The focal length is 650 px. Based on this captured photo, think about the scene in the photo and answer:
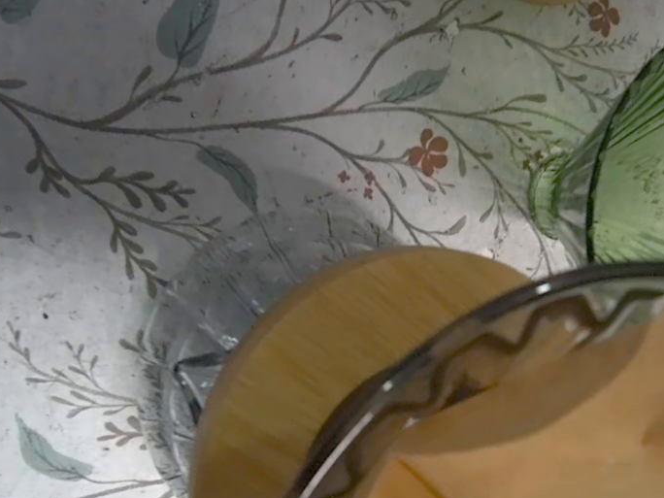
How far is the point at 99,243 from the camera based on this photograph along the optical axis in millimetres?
216

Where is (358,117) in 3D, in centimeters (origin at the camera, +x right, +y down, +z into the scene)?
(1.0, -4.0, 23.9)

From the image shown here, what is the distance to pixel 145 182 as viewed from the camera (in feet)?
0.72

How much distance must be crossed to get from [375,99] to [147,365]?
0.12 m

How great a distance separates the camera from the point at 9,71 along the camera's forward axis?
0.21m

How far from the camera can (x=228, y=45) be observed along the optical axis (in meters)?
0.22

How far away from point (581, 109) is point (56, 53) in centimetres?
18.8

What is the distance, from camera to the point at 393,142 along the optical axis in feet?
0.80

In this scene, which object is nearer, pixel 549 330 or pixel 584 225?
pixel 549 330

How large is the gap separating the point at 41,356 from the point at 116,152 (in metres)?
0.06

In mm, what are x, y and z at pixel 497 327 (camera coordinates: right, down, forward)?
(22, 10, 84)

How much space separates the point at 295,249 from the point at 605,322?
0.15 m

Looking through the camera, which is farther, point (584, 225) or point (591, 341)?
point (584, 225)

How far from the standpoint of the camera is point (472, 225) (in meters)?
0.26

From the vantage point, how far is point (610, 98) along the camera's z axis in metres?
0.27

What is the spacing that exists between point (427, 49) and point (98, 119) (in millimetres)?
112

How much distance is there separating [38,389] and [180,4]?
4.72 inches

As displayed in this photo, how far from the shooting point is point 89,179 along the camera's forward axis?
0.21 m

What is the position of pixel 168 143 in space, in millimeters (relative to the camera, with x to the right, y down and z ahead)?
(-50, -29, 221)

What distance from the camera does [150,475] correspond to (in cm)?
22.6

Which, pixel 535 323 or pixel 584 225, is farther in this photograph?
pixel 584 225
